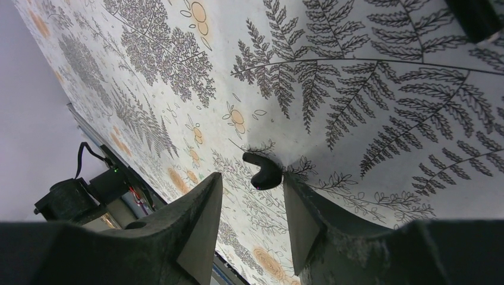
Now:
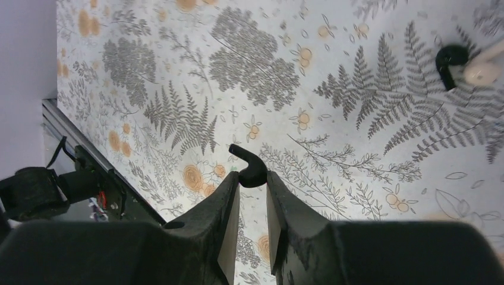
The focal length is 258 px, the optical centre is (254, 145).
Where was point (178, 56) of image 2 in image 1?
[102, 46]
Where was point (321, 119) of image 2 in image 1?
[256, 117]
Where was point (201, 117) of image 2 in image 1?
[152, 118]
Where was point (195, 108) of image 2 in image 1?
[143, 108]
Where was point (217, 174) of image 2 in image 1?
[192, 180]
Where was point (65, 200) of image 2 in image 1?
[98, 204]
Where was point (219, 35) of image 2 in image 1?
[112, 8]
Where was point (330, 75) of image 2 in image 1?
[240, 42]
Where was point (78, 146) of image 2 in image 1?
[102, 146]
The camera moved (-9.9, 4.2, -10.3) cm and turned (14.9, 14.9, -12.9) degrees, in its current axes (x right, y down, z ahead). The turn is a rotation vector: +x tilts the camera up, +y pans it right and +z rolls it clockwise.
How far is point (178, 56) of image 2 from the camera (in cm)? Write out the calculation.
Same point in image 1: (102, 46)
Lens distortion: small
Corrected for the turn = (102, 46) rotated by (-14.9, -14.9, 12.9) degrees = (37, 64)
Disparity in x = 37 - 178 = -141 px
Pixels from centre = 37 - 254 = -217 px
Depth = (focal length × move right - pixels from centre × move ahead) / disparity = (258 × (-9.9) - (-217) × (-10.3)) / (-141) = (-2554.2 - 2235.1) / (-141) = -4789.3 / (-141) = 34.0 cm
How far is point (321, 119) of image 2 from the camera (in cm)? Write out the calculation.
Same point in image 1: (256, 117)
Lens distortion: small
Corrected for the turn = (256, 117) rotated by (-14.9, -14.9, 12.9) degrees = (186, 178)
Disparity in x = 186 - 321 = -135 px
Pixels from centre = 186 - 254 = -68 px
Depth = (focal length × move right - pixels from centre × move ahead) / disparity = (258 × (-9.9) - (-68) × (-10.3)) / (-135) = (-2554.2 - 700.4) / (-135) = -3254.6 / (-135) = 24.1 cm
